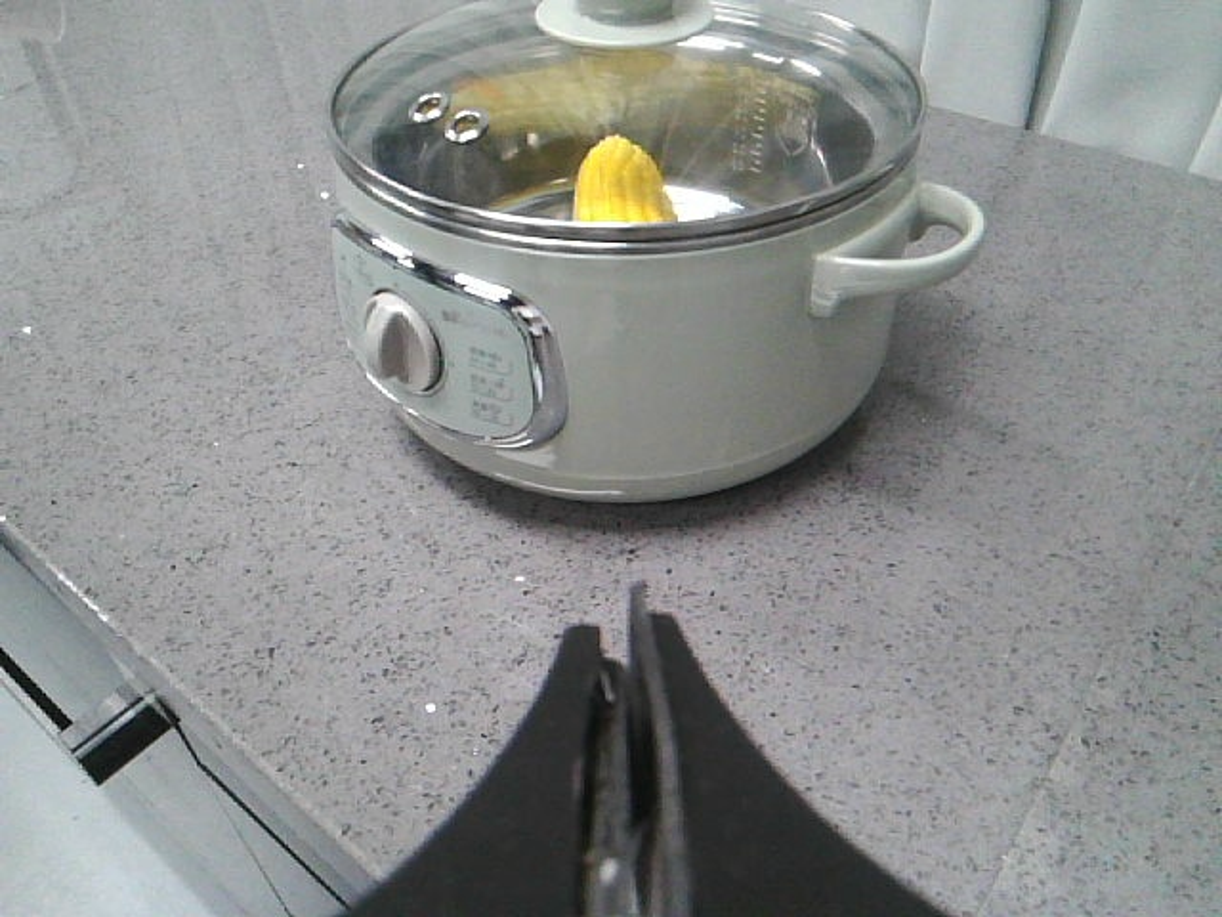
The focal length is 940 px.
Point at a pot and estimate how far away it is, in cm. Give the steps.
Position in the image: (625, 362)
Edges: (335, 251), (974, 251)
Apparent size = 974 - 335 = 639 px
Actual size ≈ 23.1 cm
Depth = focal length * actual size / apparent size = 940 * 23.1 / 639 = 34.0 cm
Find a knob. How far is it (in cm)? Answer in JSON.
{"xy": [401, 348], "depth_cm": 34.7}
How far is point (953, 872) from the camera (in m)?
0.290
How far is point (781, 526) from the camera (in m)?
0.397
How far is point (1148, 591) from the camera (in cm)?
36.7
